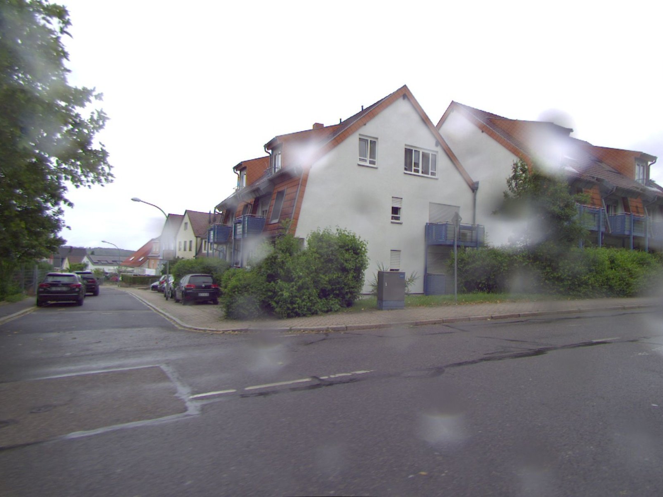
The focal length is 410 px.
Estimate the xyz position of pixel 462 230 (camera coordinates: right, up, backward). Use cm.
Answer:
(720, 97, -2243)

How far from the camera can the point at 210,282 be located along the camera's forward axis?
2023 cm

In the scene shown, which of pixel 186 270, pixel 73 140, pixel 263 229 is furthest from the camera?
pixel 186 270

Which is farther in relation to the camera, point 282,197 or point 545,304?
point 282,197

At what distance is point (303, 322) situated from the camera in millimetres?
9761

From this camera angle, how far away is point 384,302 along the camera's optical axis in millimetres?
12106

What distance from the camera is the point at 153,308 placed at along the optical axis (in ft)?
55.6

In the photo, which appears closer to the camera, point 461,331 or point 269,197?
point 461,331

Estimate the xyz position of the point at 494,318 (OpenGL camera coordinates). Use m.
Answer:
(4.31, -1.77, -10.76)

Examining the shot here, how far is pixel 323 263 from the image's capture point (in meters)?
12.6

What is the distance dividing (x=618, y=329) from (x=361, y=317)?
568 centimetres

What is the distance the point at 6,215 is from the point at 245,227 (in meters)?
11.2

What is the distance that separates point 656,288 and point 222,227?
2515 cm

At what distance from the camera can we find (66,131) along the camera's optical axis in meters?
9.63

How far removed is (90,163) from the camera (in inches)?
364

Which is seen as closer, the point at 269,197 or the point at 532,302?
the point at 532,302

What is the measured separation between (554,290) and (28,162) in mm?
17766

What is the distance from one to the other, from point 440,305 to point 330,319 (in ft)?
14.4

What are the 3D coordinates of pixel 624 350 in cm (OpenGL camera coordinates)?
(477, -159, -662)

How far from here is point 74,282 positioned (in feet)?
60.8

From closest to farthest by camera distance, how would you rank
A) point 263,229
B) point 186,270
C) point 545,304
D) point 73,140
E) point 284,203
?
point 73,140 → point 545,304 → point 284,203 → point 263,229 → point 186,270

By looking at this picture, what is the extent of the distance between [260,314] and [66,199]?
7.86m

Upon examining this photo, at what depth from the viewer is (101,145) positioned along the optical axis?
964 cm
